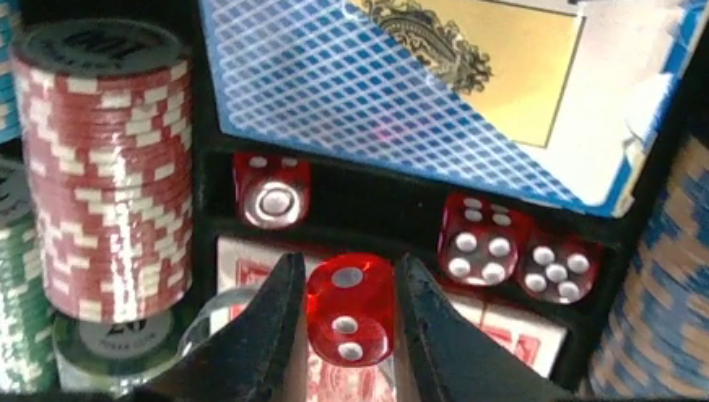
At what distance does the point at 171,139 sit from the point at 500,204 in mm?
77

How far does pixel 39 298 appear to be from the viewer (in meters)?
0.202

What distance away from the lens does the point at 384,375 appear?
18.5cm

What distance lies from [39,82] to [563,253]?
0.118 meters

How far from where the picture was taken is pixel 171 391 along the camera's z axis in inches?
3.20

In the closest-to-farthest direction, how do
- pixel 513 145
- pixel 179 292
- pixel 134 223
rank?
pixel 513 145, pixel 134 223, pixel 179 292

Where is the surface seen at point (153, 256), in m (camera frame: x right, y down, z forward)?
(-0.050, 0.014, 0.173)

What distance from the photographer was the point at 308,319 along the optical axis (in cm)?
14.1

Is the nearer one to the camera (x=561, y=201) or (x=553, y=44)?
(x=553, y=44)

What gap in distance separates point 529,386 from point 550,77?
0.064 metres

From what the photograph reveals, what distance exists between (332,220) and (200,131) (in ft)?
0.131

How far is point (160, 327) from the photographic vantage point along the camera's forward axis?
0.675ft

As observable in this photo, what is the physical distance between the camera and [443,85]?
0.134 metres

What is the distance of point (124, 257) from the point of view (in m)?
0.168

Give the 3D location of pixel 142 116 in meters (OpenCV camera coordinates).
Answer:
(-0.046, -0.018, 0.151)

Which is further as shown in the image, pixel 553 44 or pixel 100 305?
pixel 100 305

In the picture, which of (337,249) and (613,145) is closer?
(613,145)

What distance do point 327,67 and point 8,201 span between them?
107 millimetres

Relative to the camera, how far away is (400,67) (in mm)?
134

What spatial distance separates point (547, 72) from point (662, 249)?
1.77 inches

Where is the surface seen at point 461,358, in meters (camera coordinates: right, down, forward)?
(0.014, 0.020, 0.090)

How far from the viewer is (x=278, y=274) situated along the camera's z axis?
0.131 m

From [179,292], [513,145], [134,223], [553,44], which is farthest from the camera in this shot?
[179,292]
